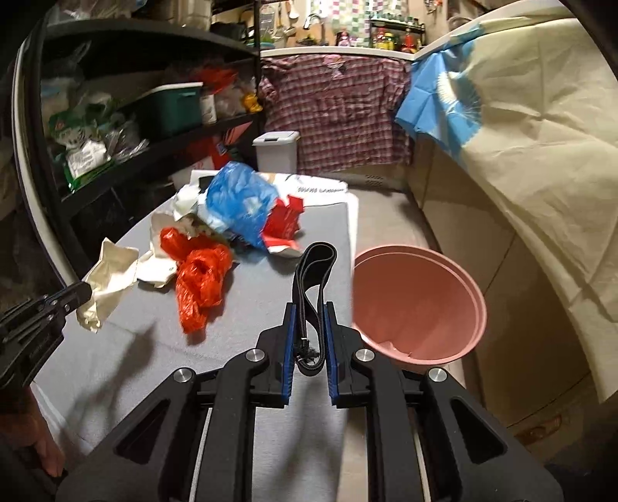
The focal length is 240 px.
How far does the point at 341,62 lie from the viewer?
903mm

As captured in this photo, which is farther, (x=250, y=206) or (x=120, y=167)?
(x=120, y=167)

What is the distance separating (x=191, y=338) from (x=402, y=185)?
54.28 inches

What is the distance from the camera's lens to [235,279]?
0.315 meters

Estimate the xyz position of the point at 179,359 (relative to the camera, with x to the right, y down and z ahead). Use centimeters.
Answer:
(-14.0, 11.5, 21.0)

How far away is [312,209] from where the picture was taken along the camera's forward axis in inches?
18.35

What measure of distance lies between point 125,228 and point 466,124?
958 mm

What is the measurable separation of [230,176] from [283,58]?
109.7 cm

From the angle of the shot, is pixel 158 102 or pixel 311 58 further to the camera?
pixel 311 58

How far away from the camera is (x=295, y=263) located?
338 mm

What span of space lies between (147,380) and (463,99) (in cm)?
80.1

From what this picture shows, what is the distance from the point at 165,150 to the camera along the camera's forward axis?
0.507m

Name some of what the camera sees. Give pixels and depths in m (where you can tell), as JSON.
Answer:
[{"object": "round pink plastic bin", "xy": [419, 304], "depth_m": 0.461}, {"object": "grey table", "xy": [127, 370], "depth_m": 0.186}, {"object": "black looped strap", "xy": [311, 278]}]

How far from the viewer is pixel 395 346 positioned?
0.546 m

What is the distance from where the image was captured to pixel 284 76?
0.979 metres

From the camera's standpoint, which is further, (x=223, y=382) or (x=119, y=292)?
(x=119, y=292)

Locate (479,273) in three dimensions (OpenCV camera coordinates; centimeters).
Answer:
(40.3, 4.9, 45.7)

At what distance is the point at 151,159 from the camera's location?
0.464 metres
